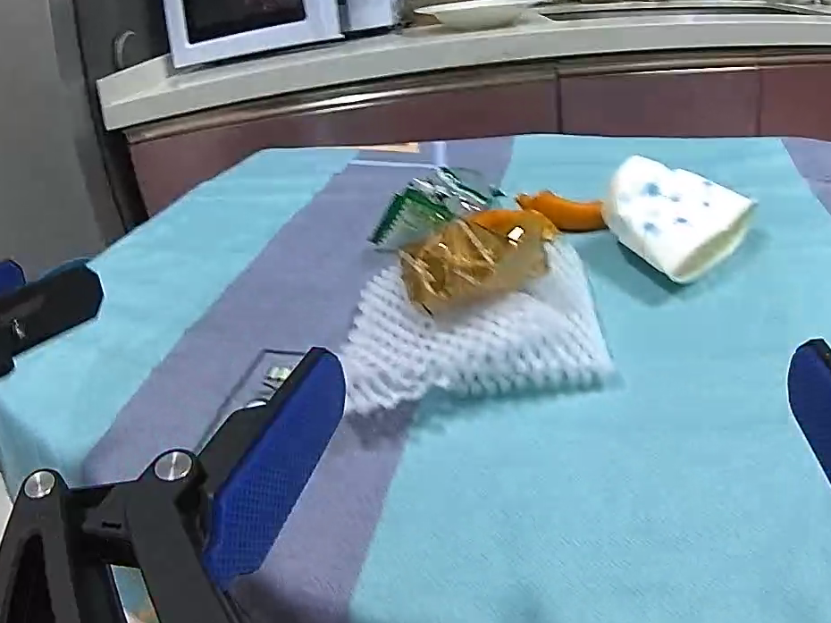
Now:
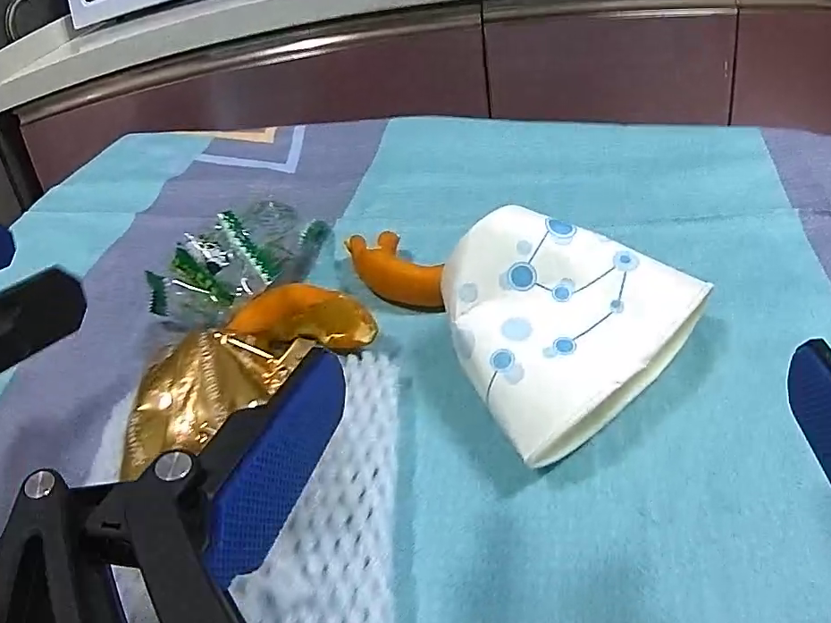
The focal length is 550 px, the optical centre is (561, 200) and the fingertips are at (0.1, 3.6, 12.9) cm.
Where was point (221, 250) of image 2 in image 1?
[443, 189]
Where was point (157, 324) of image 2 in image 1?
[371, 248]
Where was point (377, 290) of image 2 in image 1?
[550, 216]
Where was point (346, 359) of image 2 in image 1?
[545, 244]
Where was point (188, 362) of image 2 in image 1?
[451, 237]
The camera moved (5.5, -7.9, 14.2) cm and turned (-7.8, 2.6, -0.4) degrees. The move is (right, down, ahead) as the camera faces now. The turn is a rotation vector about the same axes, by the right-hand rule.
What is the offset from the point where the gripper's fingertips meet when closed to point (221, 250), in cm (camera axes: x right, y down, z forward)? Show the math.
Same point in image 1: (443, 189)
Lens distortion: too large to triangulate
Estimated depth ≈ 20.8 cm
Right of the camera ≈ -15.0 cm
Down from the camera ≈ 2.2 cm
From the fingertips = (right, down, depth) − fingertips = (-15.0, 2.2, 20.8) − (0.1, 3.6, 12.9) = (-15.1, -1.4, 7.9) cm
Between the fingers? no
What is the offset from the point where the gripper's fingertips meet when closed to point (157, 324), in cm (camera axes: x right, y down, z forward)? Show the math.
Same point in image 1: (371, 248)
Lens distortion: too large to triangulate
Estimated depth ≈ 21.9 cm
Right of the camera ≈ -20.5 cm
Down from the camera ≈ 6.3 cm
From the fingertips = (right, down, depth) − fingertips = (-20.5, 6.3, 21.9) − (0.1, 3.6, 12.9) = (-20.6, 2.7, 9.0) cm
Between the fingers? no
